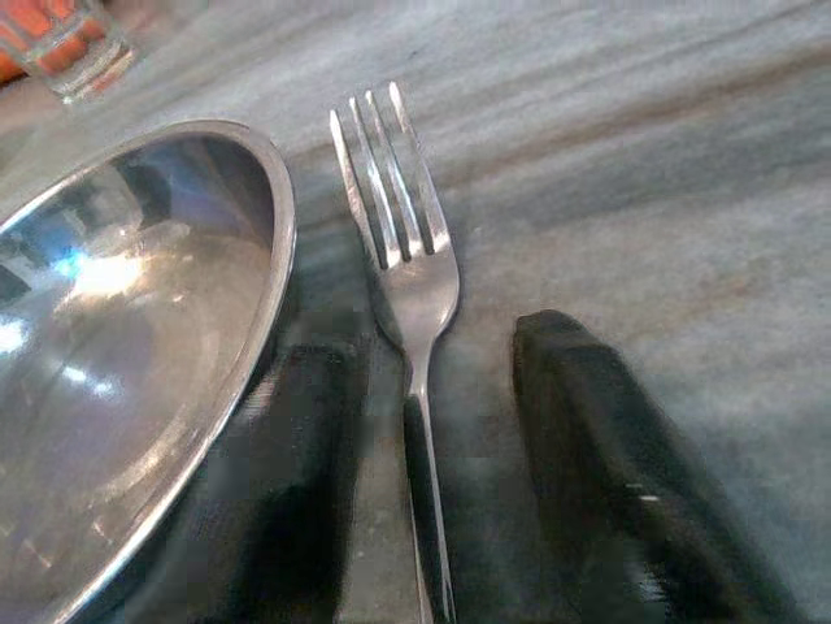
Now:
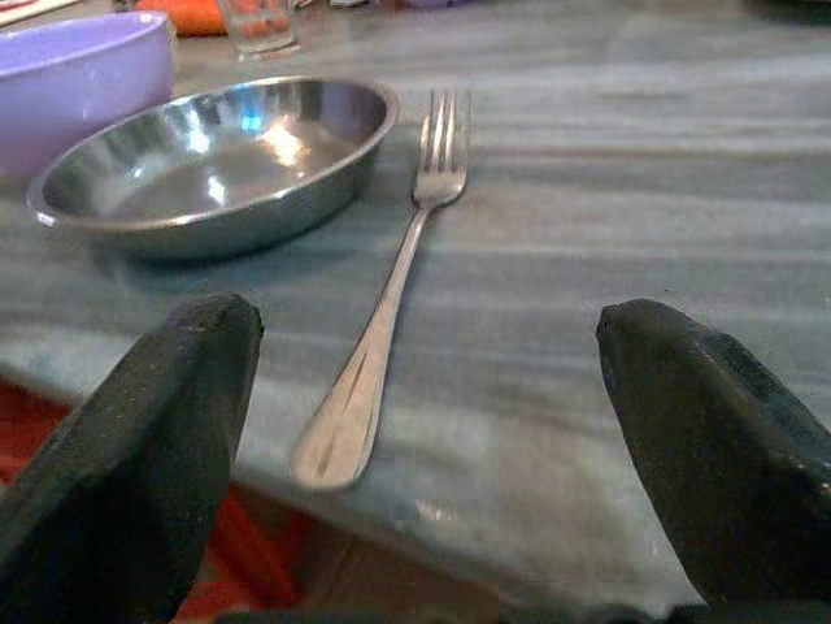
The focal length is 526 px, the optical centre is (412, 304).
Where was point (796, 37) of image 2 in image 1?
out of view
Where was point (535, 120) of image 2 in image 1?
[511, 74]
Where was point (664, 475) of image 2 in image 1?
on the gripper
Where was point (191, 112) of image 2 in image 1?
out of view
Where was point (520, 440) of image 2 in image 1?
out of view
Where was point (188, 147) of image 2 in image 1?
out of view
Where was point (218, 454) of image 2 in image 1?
on the gripper
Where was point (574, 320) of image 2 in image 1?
out of view
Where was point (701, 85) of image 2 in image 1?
out of view
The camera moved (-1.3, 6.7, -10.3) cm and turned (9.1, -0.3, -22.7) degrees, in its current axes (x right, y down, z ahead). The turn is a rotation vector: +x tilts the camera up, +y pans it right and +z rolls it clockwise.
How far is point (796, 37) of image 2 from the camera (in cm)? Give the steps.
Match in image 1: out of view, so can't triangulate
Estimated depth ~ 30.6 cm
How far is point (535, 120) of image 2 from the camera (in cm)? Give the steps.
Match in image 1: (511, 74)
Lens distortion: small
Corrected for the turn = (511, 74) rotated by (-9.1, 0.3, 22.7) degrees = (571, 218)
Disparity in y = 218 - 120 = 98 px
Pixels from centre = 218 - 304 = -86 px
Depth = (focal length * move down - pixels from centre * move ahead) / disparity = (526 * 6.7 - (-86) * (-10.3)) / 98 = (3524.2 - 885.8) / 98 = 2638.4 / 98 = 26.9 cm
